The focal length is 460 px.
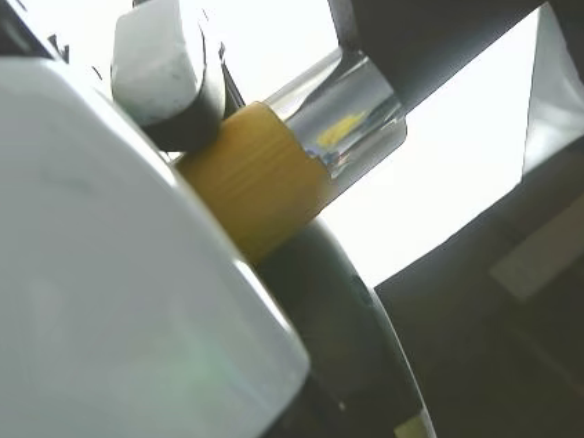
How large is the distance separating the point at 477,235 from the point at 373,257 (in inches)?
60.70

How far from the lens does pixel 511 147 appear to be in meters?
0.657

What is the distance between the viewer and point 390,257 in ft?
2.332

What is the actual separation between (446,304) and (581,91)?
156.1cm

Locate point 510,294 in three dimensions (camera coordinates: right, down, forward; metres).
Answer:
(0.957, 0.334, 1.935)

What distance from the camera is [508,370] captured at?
6.266ft

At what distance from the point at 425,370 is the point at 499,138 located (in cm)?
164.3

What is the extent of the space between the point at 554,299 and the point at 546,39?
1.748 metres

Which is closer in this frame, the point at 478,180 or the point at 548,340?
the point at 478,180

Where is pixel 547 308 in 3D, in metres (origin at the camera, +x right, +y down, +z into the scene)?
(1.141, 0.402, 1.949)

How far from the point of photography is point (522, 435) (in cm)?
179.4

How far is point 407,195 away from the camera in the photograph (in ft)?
2.048

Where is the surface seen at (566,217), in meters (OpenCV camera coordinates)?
(1.219, -0.006, 1.934)

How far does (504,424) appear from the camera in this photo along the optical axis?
1837 mm

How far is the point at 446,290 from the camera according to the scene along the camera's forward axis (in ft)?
6.704

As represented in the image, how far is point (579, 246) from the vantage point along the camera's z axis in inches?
74.14

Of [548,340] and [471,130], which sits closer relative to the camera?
[471,130]

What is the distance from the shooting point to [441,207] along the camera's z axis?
2.225 ft

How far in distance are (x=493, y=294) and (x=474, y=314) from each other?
0.124 metres

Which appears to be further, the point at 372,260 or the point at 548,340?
the point at 548,340

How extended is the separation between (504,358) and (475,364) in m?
0.127
